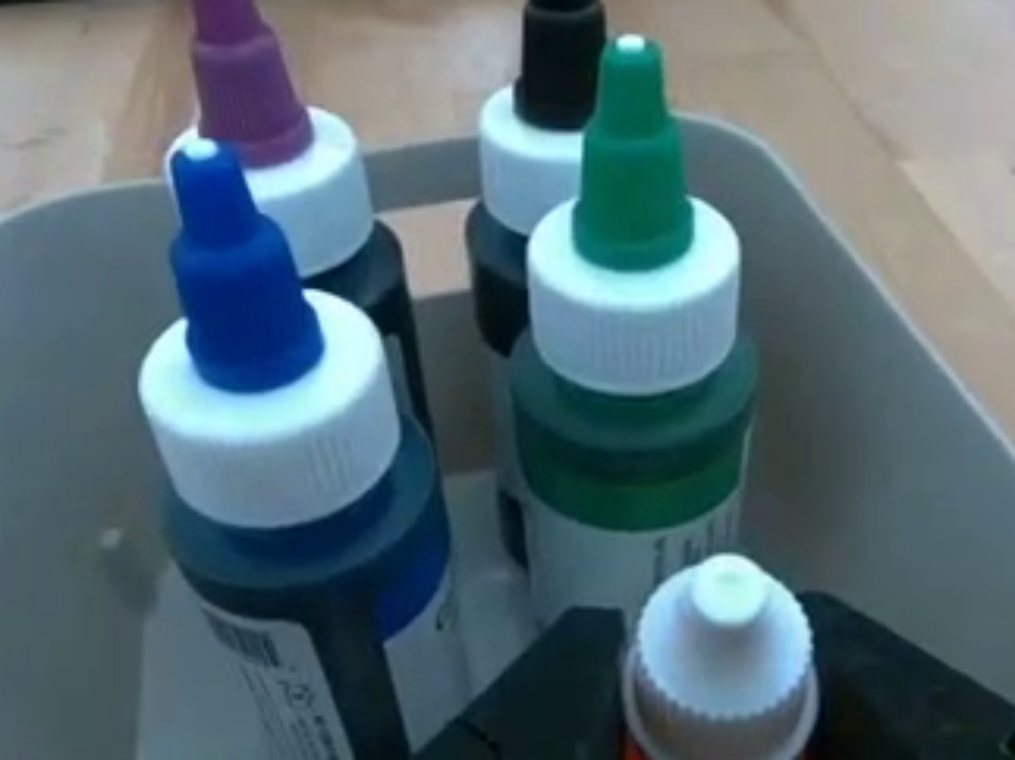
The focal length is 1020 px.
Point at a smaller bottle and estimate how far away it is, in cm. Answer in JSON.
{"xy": [306, 529], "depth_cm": 11.8}
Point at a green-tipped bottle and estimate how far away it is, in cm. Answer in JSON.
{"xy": [636, 356], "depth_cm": 12.7}
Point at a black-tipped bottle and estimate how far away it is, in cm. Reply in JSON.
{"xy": [529, 120], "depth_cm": 15.0}
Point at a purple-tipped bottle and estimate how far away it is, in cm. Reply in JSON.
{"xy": [293, 139], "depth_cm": 14.4}
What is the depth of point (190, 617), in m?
0.204
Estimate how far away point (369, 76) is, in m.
0.384
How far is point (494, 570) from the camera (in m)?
0.212
